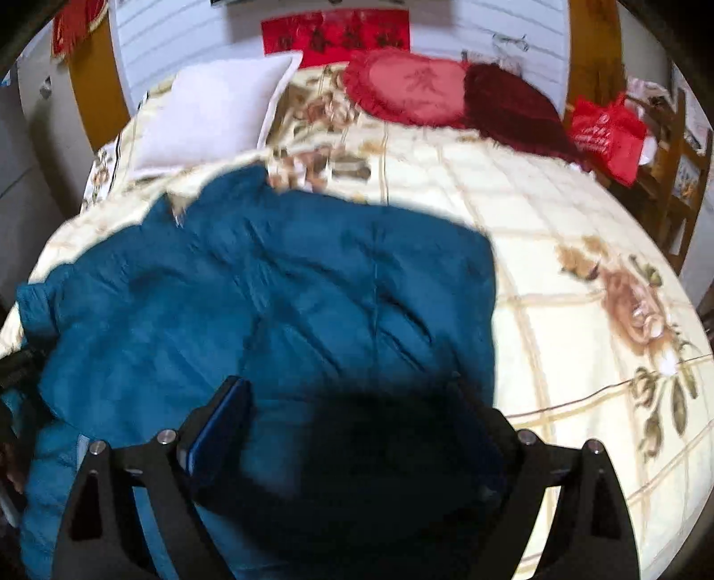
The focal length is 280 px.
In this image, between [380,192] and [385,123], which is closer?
[380,192]

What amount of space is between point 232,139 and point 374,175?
0.384 metres

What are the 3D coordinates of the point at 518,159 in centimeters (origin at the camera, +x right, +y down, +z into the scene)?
(34.2, -28.8, 40.3)

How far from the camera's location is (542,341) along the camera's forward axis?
0.543 ft

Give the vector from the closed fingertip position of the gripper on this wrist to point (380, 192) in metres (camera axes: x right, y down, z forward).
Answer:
(0.043, -0.175, 0.185)

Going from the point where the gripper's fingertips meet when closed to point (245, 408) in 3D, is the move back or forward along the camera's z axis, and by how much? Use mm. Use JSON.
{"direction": "back", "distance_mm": 23}

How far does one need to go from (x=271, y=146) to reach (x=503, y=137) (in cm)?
62.3

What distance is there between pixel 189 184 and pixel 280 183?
222 mm

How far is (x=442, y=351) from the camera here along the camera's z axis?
0.116 meters

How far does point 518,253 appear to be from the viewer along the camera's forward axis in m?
0.229

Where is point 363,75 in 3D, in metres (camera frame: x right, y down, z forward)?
(0.056, -0.700, 0.616)

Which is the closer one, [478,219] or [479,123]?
[478,219]

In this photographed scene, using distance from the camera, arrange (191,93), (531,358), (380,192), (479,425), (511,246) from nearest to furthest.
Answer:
(479,425), (531,358), (511,246), (380,192), (191,93)

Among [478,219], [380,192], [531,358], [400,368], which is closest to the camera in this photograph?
[400,368]

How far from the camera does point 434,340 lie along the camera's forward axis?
0.119m

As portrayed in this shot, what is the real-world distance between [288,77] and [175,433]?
76.7cm

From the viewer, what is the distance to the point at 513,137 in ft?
1.822

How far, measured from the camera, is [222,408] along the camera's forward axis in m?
0.086

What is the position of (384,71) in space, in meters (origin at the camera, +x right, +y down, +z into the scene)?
(0.119, -0.707, 0.596)

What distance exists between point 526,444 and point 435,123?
2.705ft

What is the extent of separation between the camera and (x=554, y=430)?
0.403 ft

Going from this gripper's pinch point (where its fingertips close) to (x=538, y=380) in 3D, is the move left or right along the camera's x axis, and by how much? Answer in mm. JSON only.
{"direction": "right", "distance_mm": 131}

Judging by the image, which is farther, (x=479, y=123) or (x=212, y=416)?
(x=479, y=123)

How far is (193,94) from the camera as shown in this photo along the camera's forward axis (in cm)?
45.7

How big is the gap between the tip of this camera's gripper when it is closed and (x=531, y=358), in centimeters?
13.4

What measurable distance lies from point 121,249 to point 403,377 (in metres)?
0.328

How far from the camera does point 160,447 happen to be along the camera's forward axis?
61mm
